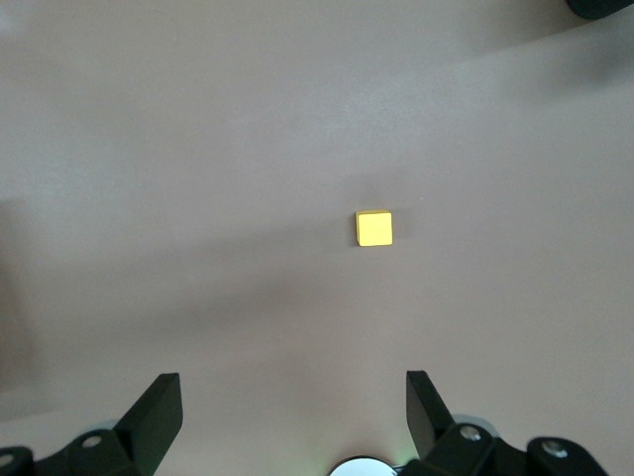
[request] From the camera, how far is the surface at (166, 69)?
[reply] Somewhere near 59.1 centimeters.
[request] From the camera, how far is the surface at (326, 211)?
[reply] Somewhere near 63.2 centimeters.
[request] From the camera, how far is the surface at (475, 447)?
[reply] Somewhere near 9.8 centimeters.
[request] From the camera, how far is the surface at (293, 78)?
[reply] Somewhere near 59.2 centimeters.
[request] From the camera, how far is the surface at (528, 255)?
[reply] Somewhere near 64.1 centimeters.
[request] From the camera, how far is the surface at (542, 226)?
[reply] Somewhere near 63.1 centimeters.
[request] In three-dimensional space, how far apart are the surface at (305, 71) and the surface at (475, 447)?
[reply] They're about 58.6 centimeters apart.
